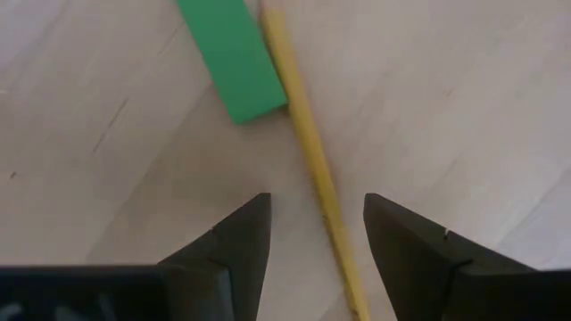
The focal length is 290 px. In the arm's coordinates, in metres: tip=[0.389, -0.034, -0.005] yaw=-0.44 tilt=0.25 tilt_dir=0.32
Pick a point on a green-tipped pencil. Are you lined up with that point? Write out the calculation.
Green-tipped pencil: at (312, 152)
Spot straight below the gripper: (311, 205)
Error right in the image ≈ -0.001 m
Error up in the image ≈ 0.022 m
Image right, in the arm's axes = (cos(yaw), sin(yaw)) = (cos(-0.44), sin(-0.44)) = (0.905, -0.426)
Image up, in the arm's axes = (-sin(yaw), cos(yaw)) = (0.426, 0.905)
Move = error right × image right + error up × image up = -0.001 × (0.905, -0.426) + 0.022 × (0.426, 0.905) = (0.008, 0.020) m
Goal = tip + move = (0.389, -0.034) + (0.008, 0.020) = (0.397, -0.014) m
Length of the move = √(0.008² + 0.020²) = 0.022 m
Lined up (within 0.02 m)? 0.022 ≥ 0.02, so no
